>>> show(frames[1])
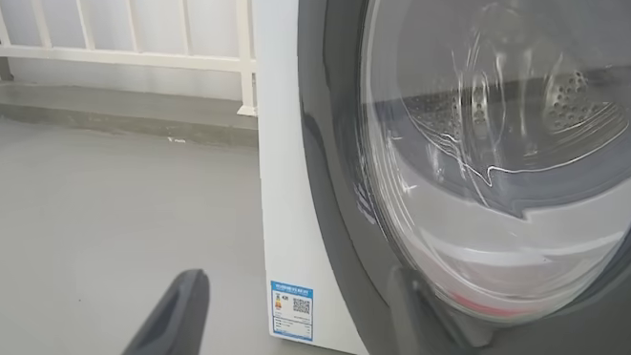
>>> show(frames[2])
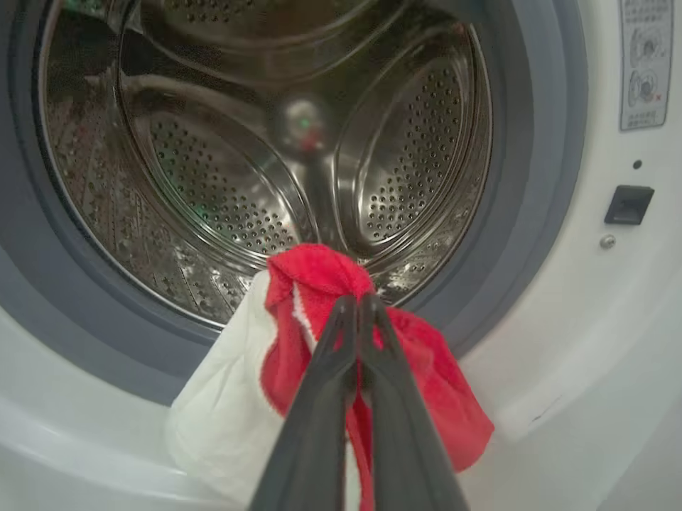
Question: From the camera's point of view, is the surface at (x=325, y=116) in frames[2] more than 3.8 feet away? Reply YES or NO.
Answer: NO.

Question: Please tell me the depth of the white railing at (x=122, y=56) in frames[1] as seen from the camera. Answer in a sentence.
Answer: Measured from the camera, the white railing at (x=122, y=56) in frames[1] is 4.9 feet away.

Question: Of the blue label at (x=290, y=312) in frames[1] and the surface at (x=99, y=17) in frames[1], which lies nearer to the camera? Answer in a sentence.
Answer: Of the two, the blue label at (x=290, y=312) in frames[1] and the surface at (x=99, y=17) in frames[1], the one nearest the camera is the blue label at (x=290, y=312) in frames[1].

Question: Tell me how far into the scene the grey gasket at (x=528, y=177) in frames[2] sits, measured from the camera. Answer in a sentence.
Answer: The range from the camera to the grey gasket at (x=528, y=177) in frames[2] is 0.6 feet.

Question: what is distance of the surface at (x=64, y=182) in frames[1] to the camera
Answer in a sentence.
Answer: The surface at (x=64, y=182) in frames[1] sits 4.1 feet from the camera.

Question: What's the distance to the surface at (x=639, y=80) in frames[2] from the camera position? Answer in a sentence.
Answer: The z-distance from the camera to the surface at (x=639, y=80) in frames[2] is 0.5 feet.

